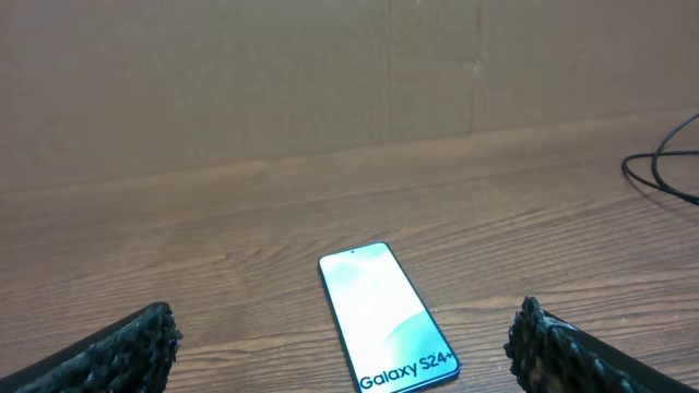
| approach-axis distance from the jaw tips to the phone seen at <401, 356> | 11.0 centimetres. |
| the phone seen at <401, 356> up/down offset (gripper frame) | 14.6 centimetres down. |
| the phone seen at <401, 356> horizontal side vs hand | Right. |
